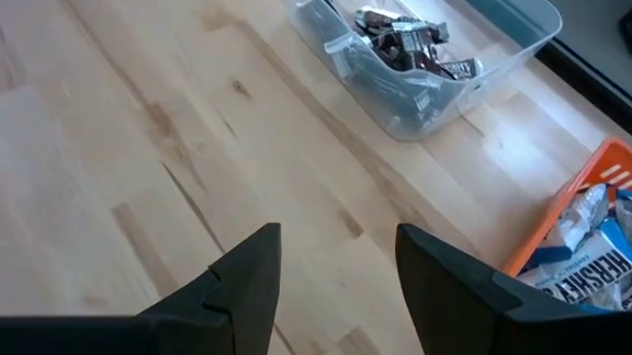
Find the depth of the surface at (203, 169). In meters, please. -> 0.255
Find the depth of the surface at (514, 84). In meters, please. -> 0.341
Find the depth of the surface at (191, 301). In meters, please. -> 0.061
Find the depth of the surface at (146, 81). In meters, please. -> 0.283
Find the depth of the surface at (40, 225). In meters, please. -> 0.221
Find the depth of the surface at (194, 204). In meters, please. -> 0.242
